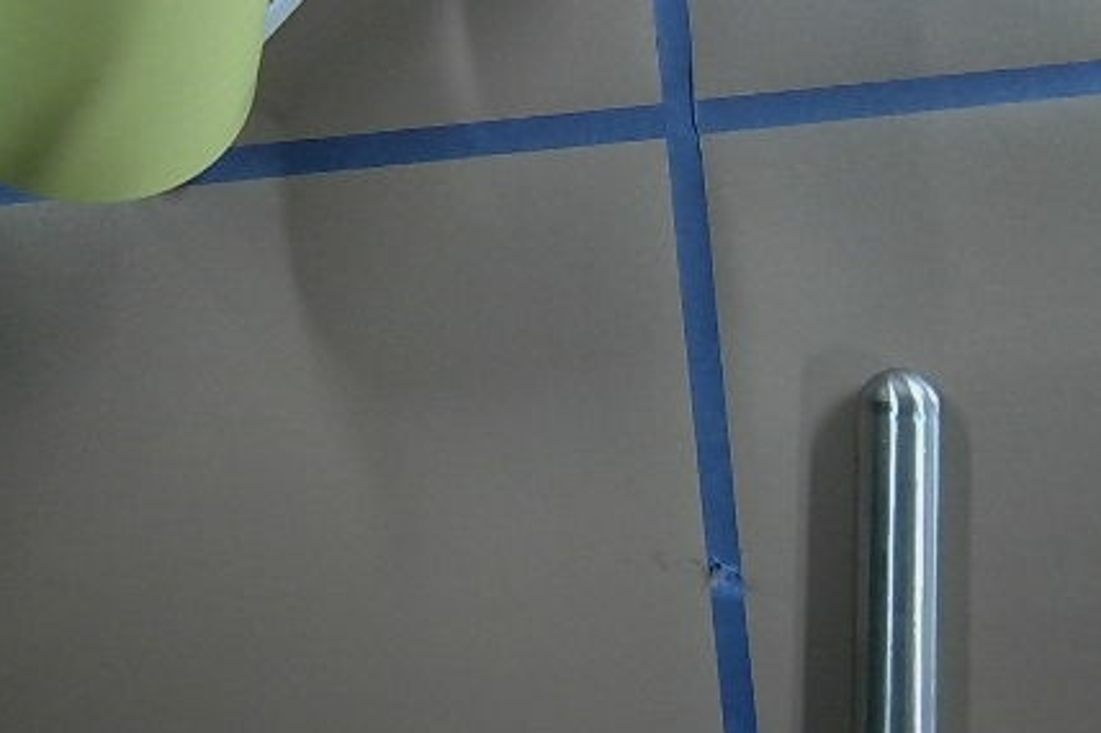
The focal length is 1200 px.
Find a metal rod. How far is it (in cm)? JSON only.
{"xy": [899, 402], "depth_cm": 33.2}
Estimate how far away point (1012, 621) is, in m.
0.35
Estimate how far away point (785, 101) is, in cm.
34.4
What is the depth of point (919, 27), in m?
0.34
